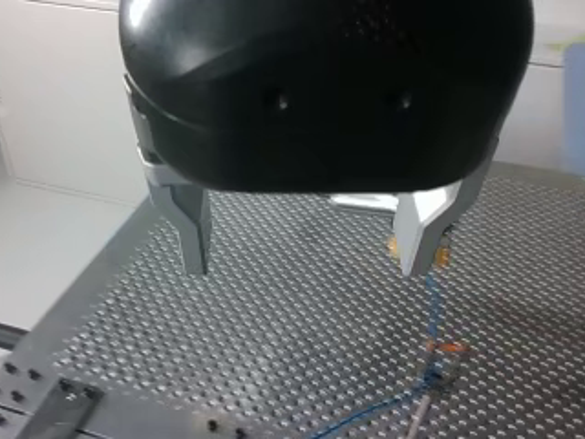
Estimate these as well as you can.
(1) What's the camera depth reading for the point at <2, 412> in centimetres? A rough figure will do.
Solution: 56 centimetres
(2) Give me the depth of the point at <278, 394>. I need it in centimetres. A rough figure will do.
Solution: 60 centimetres
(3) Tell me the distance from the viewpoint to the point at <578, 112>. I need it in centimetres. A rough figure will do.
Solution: 123 centimetres
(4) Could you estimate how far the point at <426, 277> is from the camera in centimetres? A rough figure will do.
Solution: 78 centimetres
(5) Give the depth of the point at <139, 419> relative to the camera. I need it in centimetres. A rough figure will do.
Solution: 57 centimetres
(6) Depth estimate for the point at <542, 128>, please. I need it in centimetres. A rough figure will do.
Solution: 137 centimetres
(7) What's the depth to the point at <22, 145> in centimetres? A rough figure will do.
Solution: 194 centimetres
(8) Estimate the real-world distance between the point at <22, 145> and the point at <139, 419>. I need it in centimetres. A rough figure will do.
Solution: 165 centimetres
